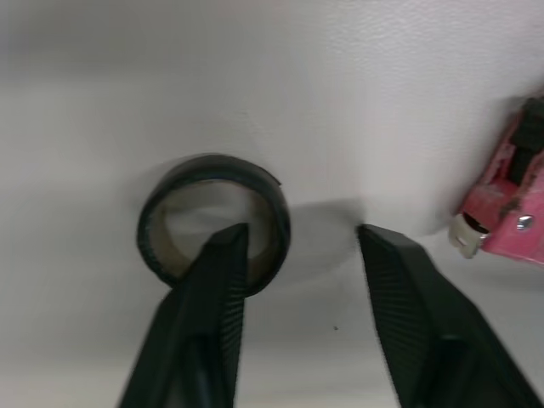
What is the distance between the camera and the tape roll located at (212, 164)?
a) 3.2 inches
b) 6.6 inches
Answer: a
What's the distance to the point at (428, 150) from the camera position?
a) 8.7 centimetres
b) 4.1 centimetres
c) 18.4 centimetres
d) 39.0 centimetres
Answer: a
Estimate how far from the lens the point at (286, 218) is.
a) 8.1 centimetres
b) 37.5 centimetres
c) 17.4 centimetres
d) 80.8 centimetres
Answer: a
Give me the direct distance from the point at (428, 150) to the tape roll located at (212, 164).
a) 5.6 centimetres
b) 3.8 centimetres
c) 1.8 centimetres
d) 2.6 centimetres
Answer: a
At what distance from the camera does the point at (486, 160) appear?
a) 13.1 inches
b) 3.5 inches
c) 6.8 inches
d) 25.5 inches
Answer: b
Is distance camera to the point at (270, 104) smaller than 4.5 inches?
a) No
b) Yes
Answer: b
